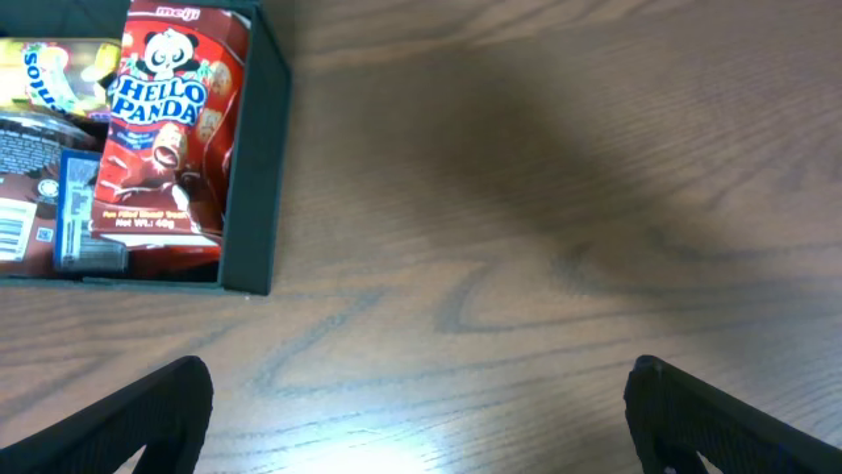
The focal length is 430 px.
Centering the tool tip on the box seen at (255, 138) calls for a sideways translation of 4.2 inches left.
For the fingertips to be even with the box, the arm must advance 8.1 inches.
